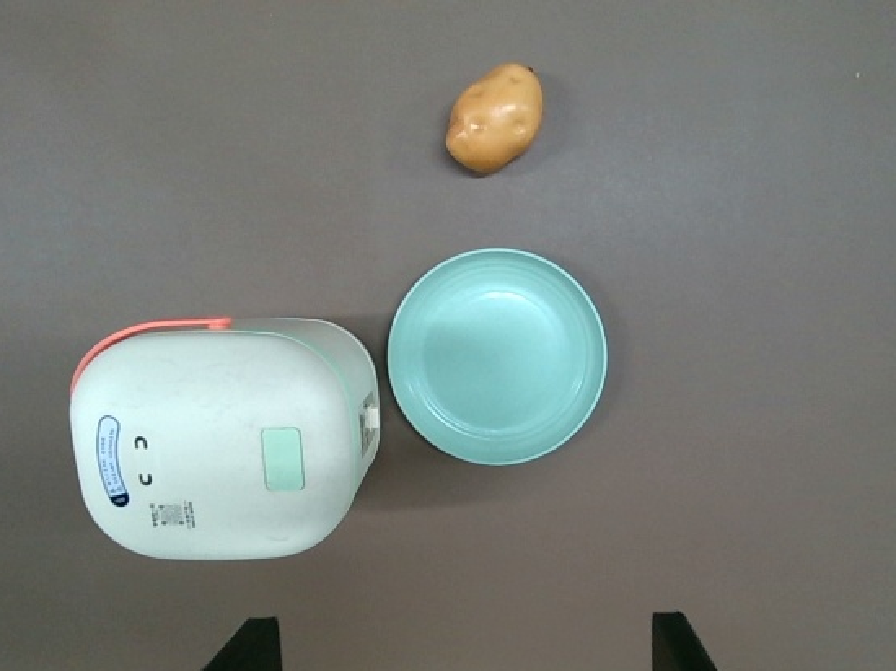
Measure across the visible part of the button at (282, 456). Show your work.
Physical size: about 4.2 cm
Edge pixels: (280, 429), (285, 491)
Size in the image = sqrt((285 - 280)^2 + (491 - 429)^2) = 62 px
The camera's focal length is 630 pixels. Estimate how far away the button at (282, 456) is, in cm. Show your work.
Depth = focal length * physical size / size in the image = 630 * 4.2 / 62 = 42.7 cm
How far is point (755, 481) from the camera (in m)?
0.620
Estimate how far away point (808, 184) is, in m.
0.563
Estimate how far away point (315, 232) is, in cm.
56.5
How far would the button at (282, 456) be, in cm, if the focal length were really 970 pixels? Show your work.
Depth = focal length * physical size / size in the image = 970 * 4.2 / 62 = 65.7 cm
